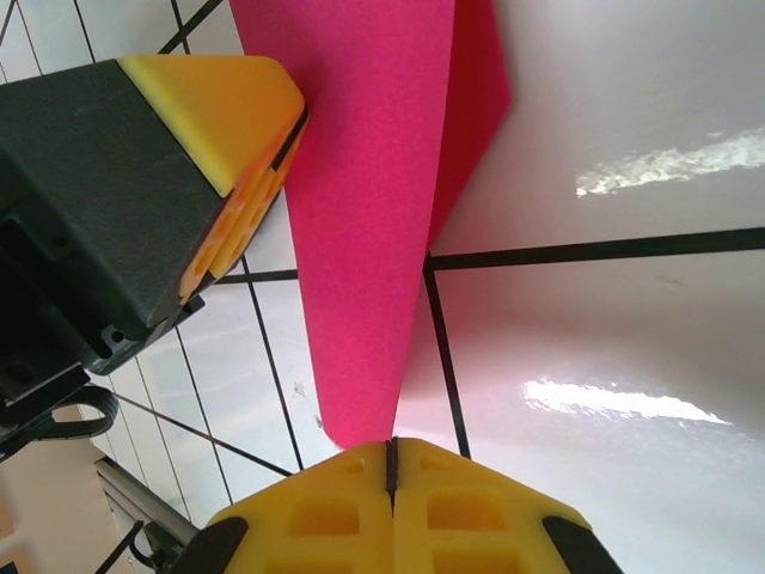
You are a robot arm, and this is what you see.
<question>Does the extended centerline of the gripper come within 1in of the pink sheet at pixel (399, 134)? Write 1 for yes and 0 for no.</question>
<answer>0</answer>
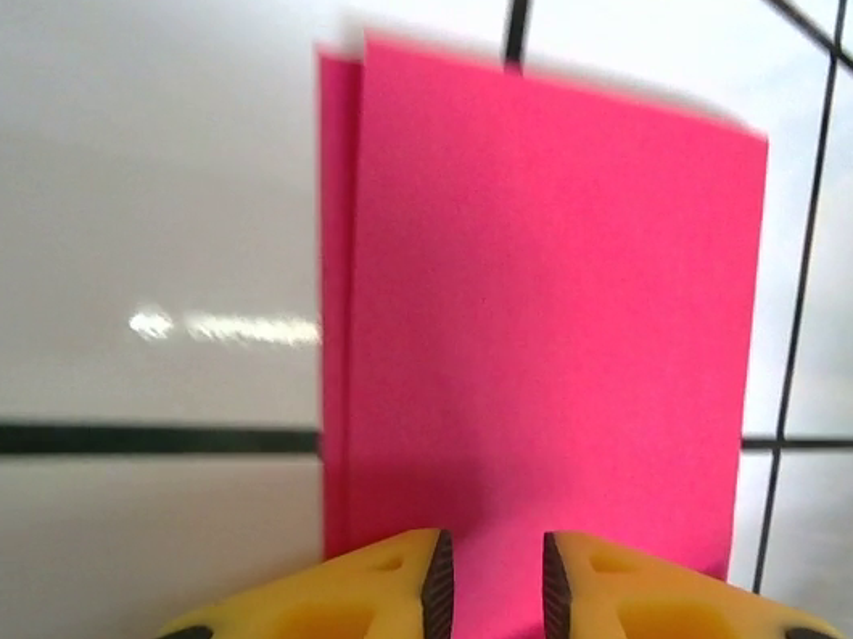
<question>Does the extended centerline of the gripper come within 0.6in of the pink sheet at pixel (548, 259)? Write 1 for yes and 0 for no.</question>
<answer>0</answer>
